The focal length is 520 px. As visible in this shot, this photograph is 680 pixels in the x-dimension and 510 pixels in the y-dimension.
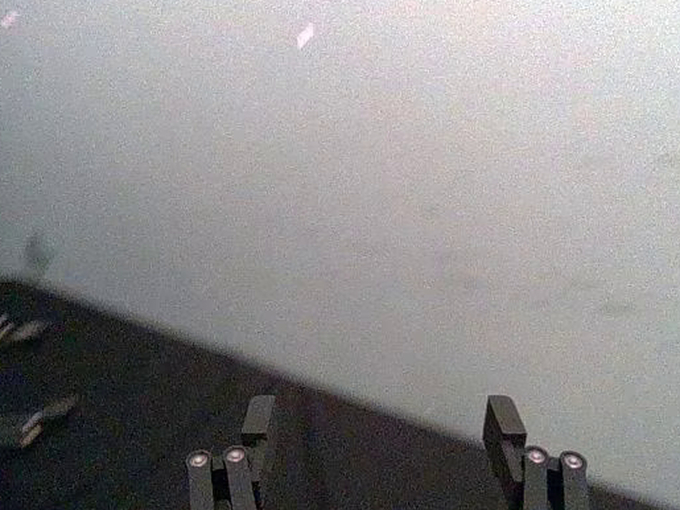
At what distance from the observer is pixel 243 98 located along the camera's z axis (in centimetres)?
51.5

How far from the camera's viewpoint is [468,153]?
0.42 metres

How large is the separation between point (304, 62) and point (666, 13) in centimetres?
28.4

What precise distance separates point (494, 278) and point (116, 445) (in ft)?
1.24

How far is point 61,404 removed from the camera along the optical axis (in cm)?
37.0

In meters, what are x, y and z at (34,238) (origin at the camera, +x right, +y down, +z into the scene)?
(-0.447, -0.024, 0.772)

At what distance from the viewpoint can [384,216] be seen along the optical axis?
0.48 m

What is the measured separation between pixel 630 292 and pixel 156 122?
0.50m

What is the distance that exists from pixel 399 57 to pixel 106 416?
0.44m

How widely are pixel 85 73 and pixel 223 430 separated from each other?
43.6cm

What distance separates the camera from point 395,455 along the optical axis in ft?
1.57

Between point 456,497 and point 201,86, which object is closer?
point 456,497

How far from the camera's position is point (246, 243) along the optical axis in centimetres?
57.5

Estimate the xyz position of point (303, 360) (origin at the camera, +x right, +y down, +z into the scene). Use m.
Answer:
(-0.041, 0.118, 0.590)

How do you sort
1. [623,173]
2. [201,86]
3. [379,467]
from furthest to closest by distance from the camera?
[201,86]
[379,467]
[623,173]

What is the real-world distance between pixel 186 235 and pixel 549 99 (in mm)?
422

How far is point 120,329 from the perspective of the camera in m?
0.68

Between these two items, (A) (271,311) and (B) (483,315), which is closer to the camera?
(B) (483,315)

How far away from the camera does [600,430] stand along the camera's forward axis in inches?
17.52

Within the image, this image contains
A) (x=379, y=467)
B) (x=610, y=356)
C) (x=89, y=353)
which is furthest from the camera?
(x=89, y=353)

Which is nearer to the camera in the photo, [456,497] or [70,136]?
[456,497]

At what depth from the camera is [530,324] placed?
0.45 metres

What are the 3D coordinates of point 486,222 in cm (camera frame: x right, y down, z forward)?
(12.4, -2.7, 43.5)
